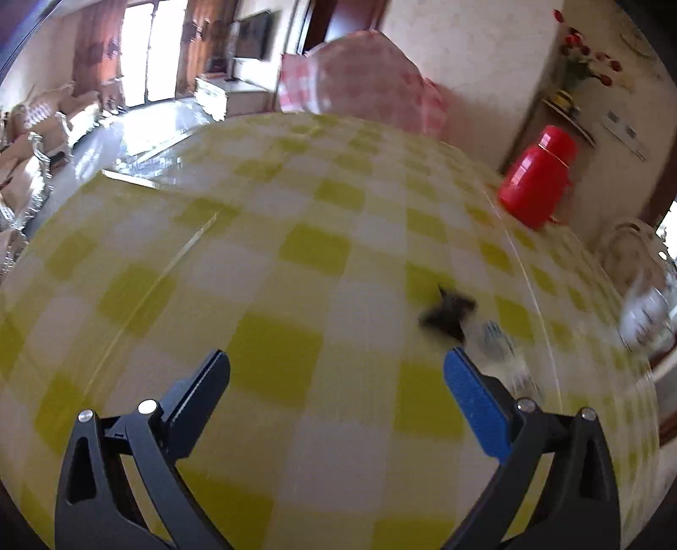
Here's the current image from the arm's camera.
Between the point at [281, 63] and the point at [322, 185], the one lying at greater depth is the point at [281, 63].
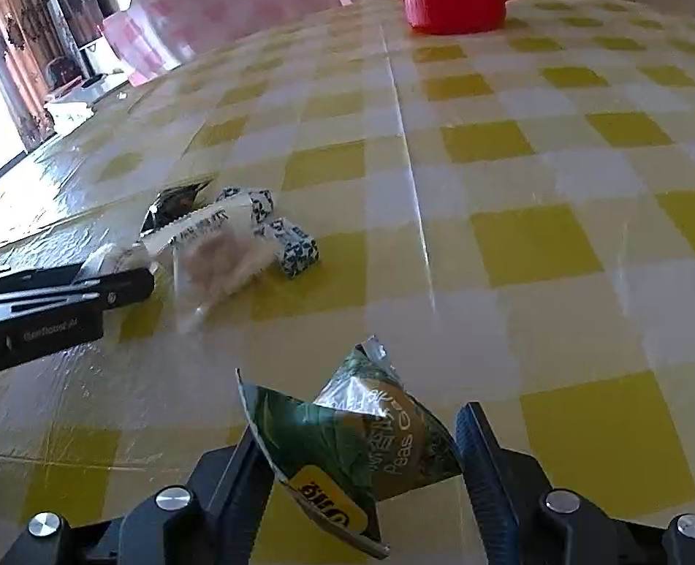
Between the point at [156, 531] and the point at [654, 82], the one lying at greater depth is the point at [654, 82].
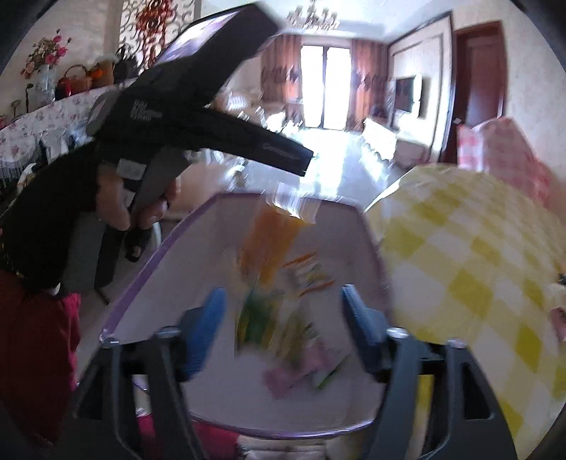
Between the point at [386, 274] and the point at [348, 101], the one lying at greater depth is the point at [348, 101].
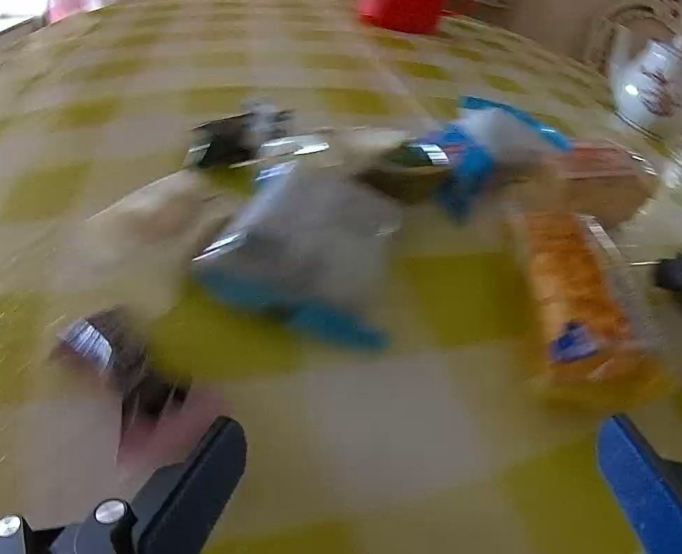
Between the point at [255, 497] and the point at [166, 518], the one lying at greater depth is the point at [255, 497].
